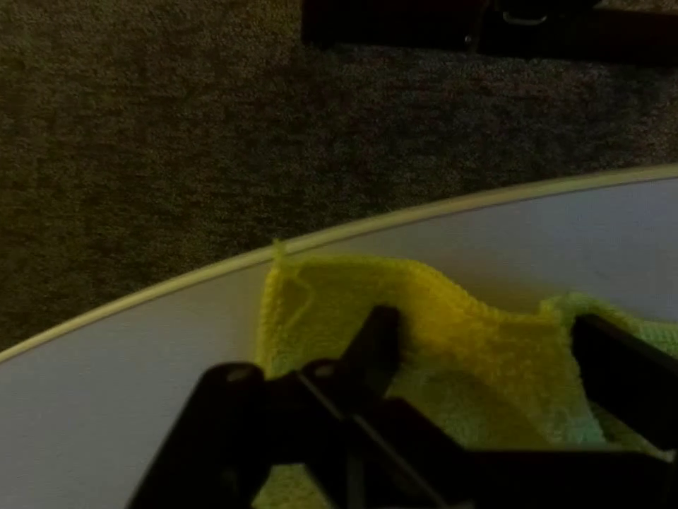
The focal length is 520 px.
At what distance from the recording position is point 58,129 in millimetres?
1010

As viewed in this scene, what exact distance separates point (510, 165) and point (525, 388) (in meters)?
0.825

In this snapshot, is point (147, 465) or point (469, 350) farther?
point (147, 465)

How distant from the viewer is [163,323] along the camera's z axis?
0.565 ft

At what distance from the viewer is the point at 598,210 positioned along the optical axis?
145mm

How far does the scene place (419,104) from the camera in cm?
90.8

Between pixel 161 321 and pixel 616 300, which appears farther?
pixel 161 321

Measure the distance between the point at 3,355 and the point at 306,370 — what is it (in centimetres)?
12.2

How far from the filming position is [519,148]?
0.894 meters

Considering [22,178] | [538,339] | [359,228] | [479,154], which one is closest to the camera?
[538,339]

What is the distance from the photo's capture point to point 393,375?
0.515ft

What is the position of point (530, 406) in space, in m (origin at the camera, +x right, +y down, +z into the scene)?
(0.054, 0.043, 0.142)

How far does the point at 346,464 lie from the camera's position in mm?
97

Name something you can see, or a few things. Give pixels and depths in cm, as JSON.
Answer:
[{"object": "cloth", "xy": [483, 360], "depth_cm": 14.6}]

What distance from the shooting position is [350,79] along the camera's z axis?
36.11 inches

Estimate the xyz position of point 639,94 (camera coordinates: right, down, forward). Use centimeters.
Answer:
(51.4, -27.4, 84.6)

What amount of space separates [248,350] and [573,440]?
3.99 inches

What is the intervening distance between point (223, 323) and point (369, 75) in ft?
2.686
